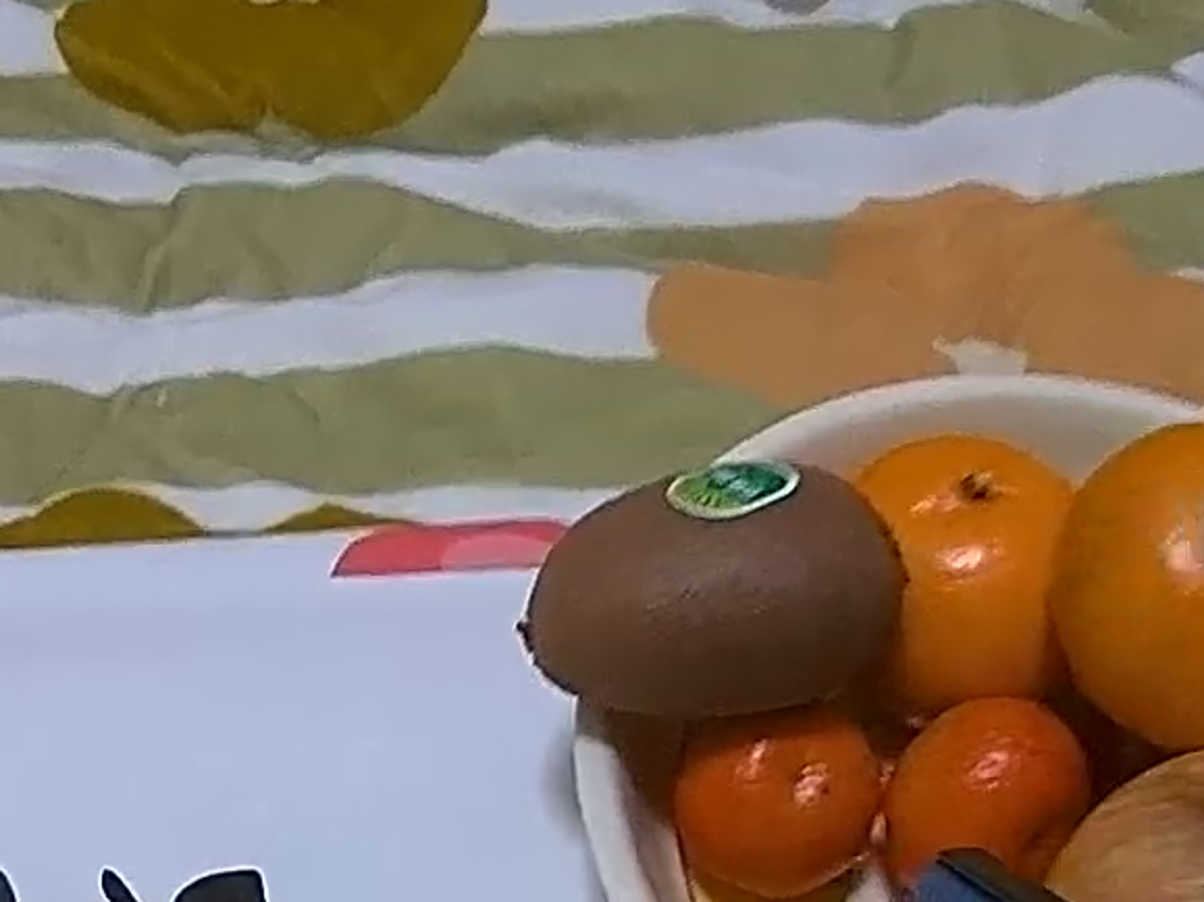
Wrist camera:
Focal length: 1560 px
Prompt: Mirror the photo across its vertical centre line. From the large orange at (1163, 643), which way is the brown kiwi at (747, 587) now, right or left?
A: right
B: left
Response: A

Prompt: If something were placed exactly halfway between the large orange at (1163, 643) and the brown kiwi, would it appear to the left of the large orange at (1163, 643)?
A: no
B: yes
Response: B

